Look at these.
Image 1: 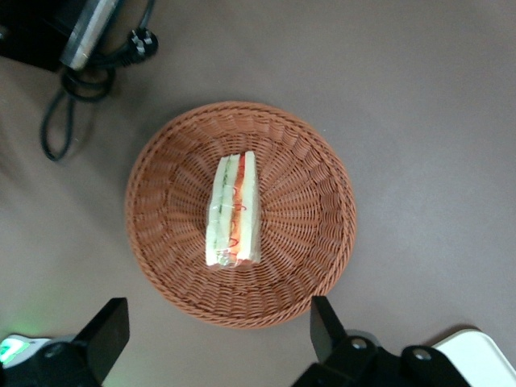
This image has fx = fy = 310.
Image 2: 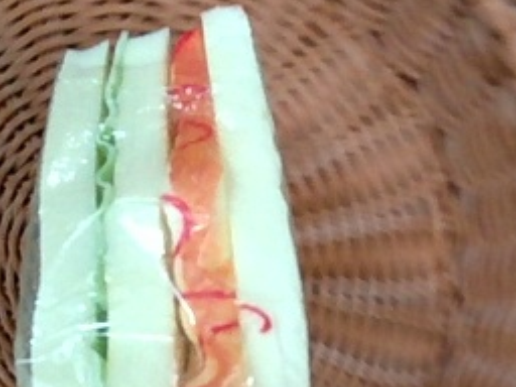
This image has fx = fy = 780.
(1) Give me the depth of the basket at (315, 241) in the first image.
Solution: about 0.429 m
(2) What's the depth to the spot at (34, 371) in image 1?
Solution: about 0.091 m
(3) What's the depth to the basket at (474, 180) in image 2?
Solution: about 0.234 m
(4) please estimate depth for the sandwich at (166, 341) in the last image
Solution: about 0.126 m
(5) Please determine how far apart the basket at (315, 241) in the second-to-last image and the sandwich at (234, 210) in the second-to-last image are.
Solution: about 0.140 m
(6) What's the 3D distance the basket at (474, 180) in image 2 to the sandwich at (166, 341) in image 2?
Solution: about 0.137 m
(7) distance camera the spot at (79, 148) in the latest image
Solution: about 0.145 m
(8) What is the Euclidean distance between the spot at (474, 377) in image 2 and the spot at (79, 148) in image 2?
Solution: about 0.147 m
